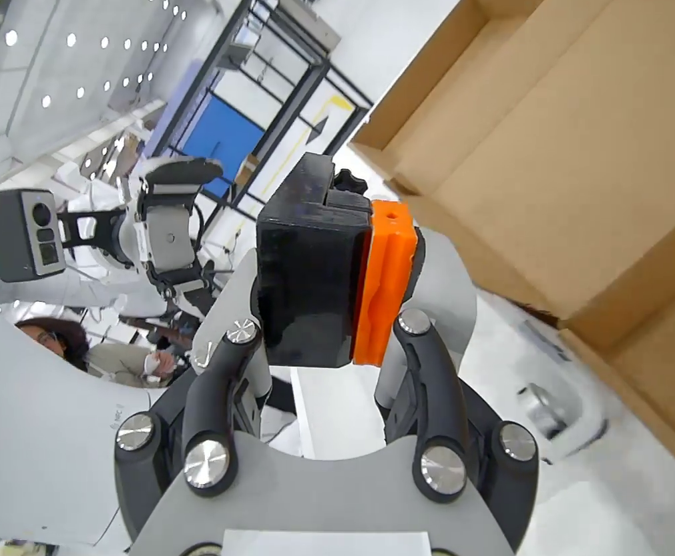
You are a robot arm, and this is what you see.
depth diff the surface at <342, 14> - the surface at <345, 343>: 4.13 metres
how much farther the surface at <355, 47> is than the surface at <163, 208>: 3.23 metres
closest between the surface at <85, 31> and the surface at <608, 489>: the surface at <608, 489>
3D dist the surface at <179, 53> to the surface at <85, 31>: 1.28 metres
measured depth of the surface at <179, 53>: 4.86 metres
